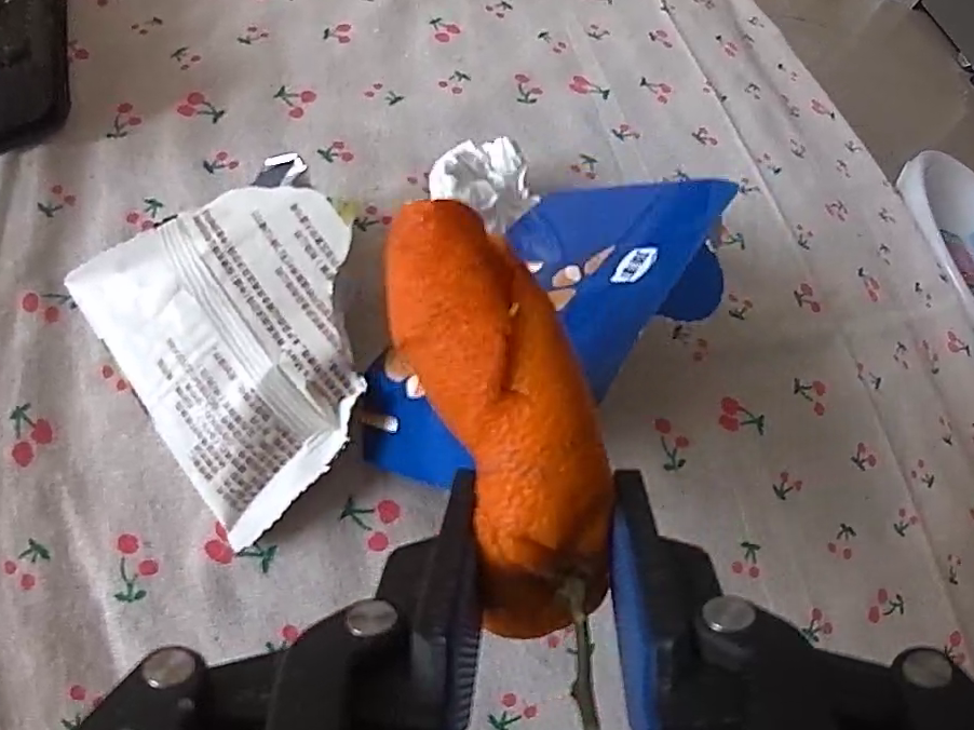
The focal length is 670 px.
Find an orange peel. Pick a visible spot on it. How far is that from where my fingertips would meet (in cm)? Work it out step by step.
Where the fingertips would meet: at (544, 498), depth: about 13.1 cm
Orange peel: at (503, 403), depth: about 9.5 cm
Forward = object depth - fingertip depth = 9.5 - 13.1 = -3.6 cm
Right of the fingertips: about -0.6 cm
Down from the fingertips: about -2.4 cm
Total distance = sqrt(forward^2 + right^2 + down^2) = sqrt((-3.6)^2 + (-0.6)^2 + (-2.4)^2) = 4.4 cm
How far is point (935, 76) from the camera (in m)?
1.262
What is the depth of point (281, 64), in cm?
22.3
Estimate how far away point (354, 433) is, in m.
0.168
